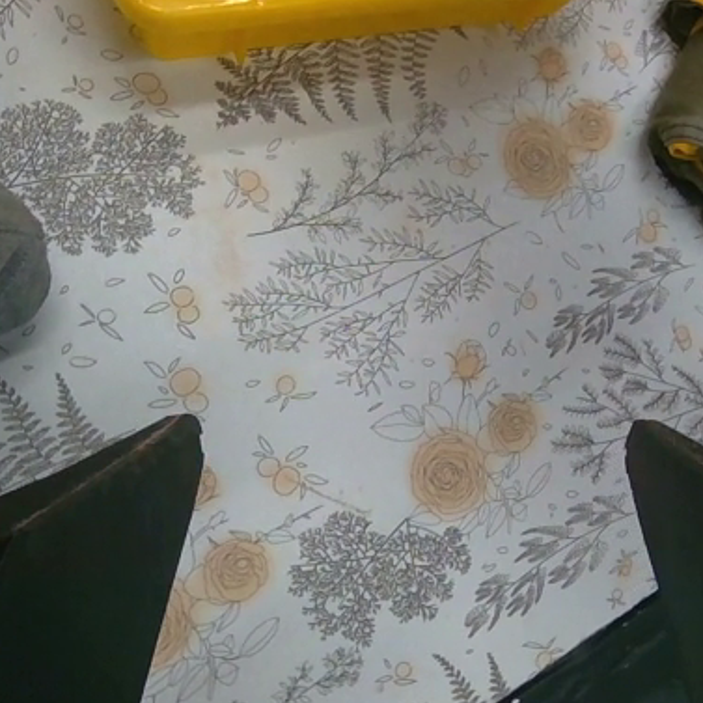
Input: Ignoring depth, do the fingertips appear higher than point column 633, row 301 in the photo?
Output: No
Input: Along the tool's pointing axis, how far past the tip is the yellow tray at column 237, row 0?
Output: 194 millimetres
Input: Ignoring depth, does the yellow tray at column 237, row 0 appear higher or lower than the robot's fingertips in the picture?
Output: Higher
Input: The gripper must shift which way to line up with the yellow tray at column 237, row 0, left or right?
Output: Left
